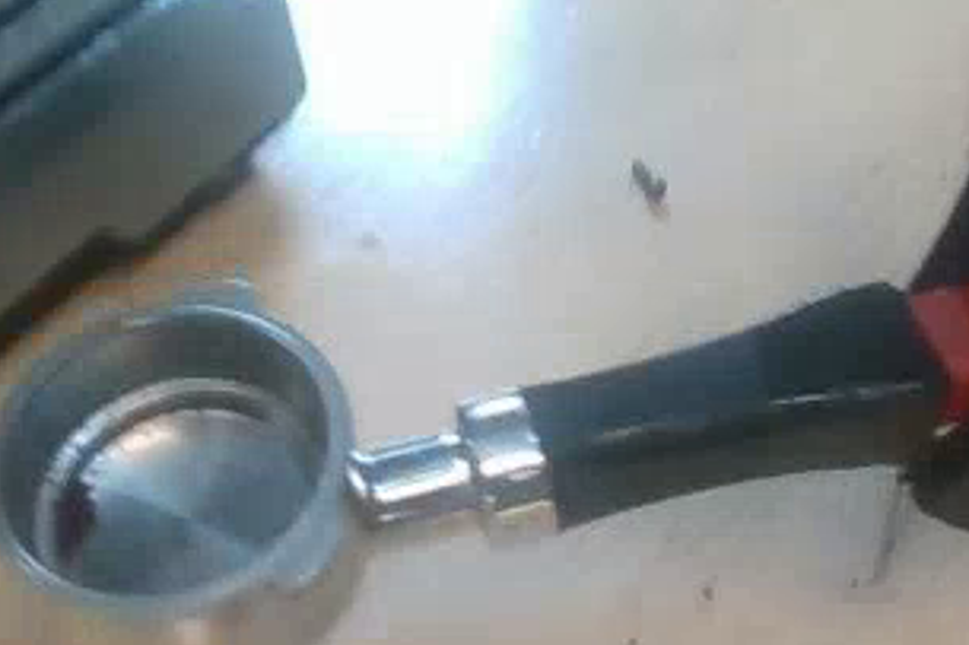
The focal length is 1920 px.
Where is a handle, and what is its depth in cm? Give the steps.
Position in the image: (830, 389)
Endpoints: (545, 472), (936, 359)
Size in the image = sqrt((936 - 545)^2 + (472 - 359)^2) = 407 px
Physical size: about 7.0 cm
Distance from the camera = focal length * physical size / size in the image = 1920 * 7.0 / 407 = 33.0 cm
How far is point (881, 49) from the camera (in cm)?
56.1
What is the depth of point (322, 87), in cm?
51.9
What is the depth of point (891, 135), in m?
0.531
